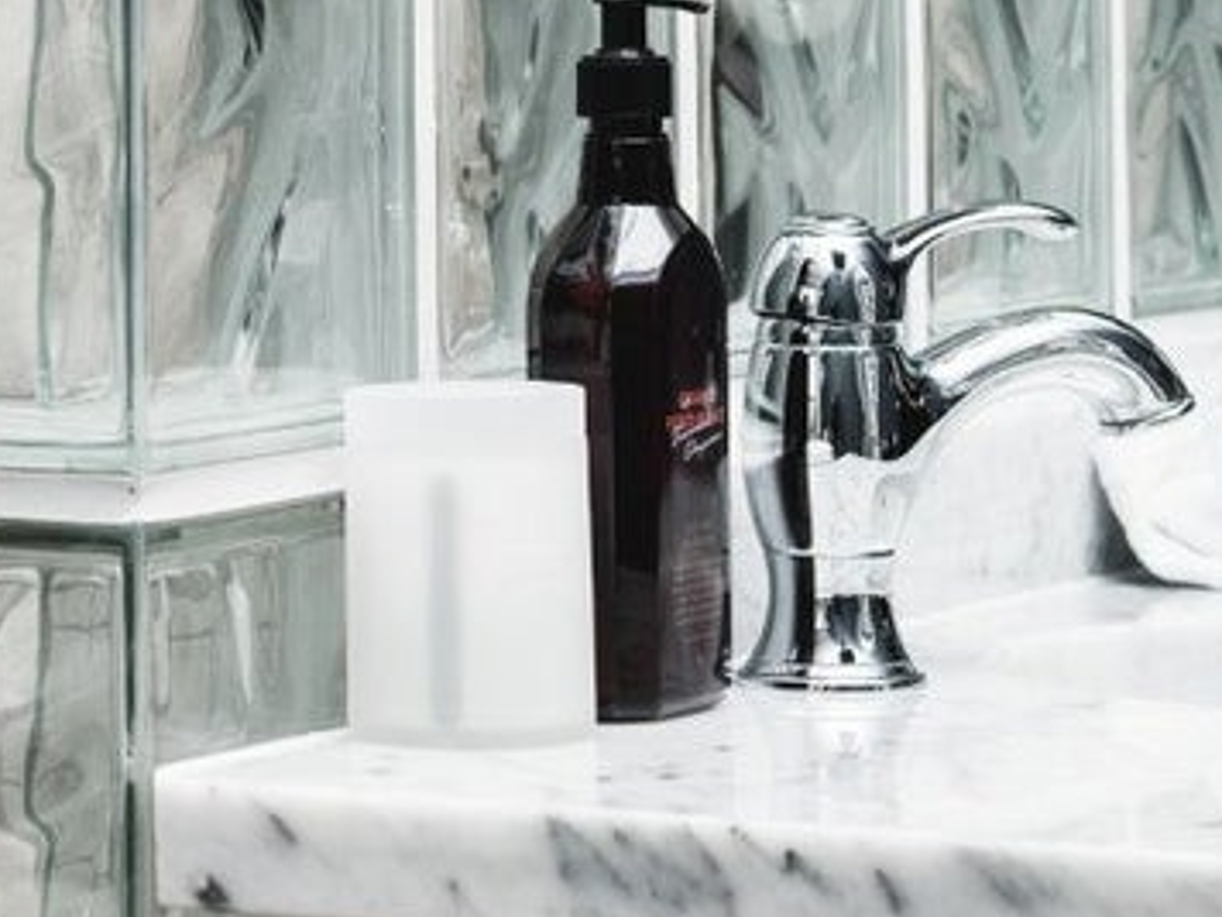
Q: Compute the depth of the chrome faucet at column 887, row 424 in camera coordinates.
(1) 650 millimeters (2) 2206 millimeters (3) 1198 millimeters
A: 2
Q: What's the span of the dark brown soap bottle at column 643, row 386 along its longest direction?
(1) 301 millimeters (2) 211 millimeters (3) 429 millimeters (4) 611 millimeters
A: 2
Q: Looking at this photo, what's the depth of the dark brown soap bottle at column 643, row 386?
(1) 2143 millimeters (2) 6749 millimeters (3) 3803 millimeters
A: 1
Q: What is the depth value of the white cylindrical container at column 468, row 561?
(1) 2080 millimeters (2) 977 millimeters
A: 1
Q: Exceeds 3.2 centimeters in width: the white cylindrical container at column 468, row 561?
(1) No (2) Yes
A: 2
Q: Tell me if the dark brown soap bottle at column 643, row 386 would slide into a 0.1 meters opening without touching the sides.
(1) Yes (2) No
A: 1
